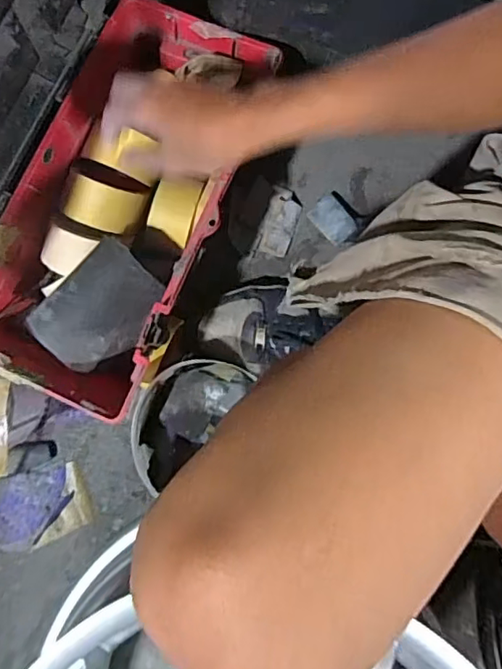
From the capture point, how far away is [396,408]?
26.7 cm

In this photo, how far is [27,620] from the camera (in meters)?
0.676

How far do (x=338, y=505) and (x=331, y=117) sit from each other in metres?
0.243

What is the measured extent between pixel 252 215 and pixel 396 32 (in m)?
0.312

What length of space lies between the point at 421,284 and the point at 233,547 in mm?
170

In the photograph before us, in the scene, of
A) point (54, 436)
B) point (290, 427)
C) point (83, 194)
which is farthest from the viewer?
point (54, 436)

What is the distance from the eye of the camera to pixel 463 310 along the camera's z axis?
294 mm

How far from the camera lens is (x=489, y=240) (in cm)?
33.2

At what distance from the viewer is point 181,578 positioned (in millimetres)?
241

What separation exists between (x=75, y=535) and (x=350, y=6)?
64.0 centimetres

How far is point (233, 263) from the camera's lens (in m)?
0.712

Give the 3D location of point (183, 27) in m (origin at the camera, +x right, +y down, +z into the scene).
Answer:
(-0.077, -0.355, 0.541)

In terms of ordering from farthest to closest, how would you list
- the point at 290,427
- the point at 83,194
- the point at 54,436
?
the point at 54,436, the point at 83,194, the point at 290,427

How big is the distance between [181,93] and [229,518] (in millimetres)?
291

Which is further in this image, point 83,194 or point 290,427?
point 83,194

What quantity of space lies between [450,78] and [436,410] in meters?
0.214

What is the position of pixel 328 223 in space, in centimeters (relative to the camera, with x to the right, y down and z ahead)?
(10.0, -15.3, 69.3)

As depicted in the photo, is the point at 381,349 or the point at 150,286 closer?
the point at 381,349

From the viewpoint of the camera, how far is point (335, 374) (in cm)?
28.4

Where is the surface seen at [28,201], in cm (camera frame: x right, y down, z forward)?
(-23.5, -14.3, 52.6)

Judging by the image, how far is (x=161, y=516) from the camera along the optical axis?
0.257 metres

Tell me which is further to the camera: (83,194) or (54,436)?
(54,436)

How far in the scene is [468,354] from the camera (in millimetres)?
286
